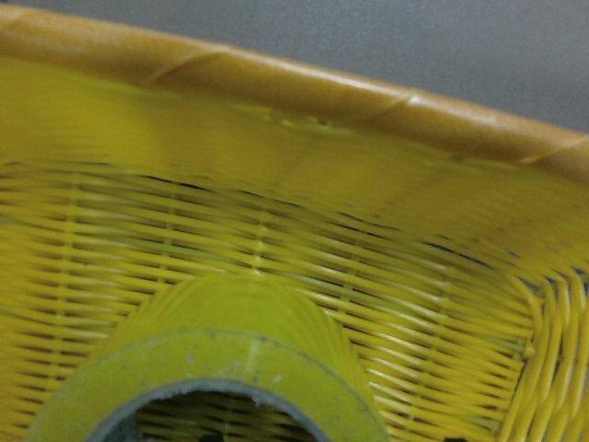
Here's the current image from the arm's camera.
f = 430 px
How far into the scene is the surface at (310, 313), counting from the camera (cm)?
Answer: About 14.9 centimetres.
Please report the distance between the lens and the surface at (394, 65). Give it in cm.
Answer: About 16.3 centimetres.
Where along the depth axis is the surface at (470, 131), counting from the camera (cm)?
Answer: About 9.8 centimetres.
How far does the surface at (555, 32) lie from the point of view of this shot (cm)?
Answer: About 16.5 centimetres.
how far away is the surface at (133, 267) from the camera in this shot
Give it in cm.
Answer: About 15.5 centimetres.
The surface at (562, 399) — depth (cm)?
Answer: About 15.6 centimetres.
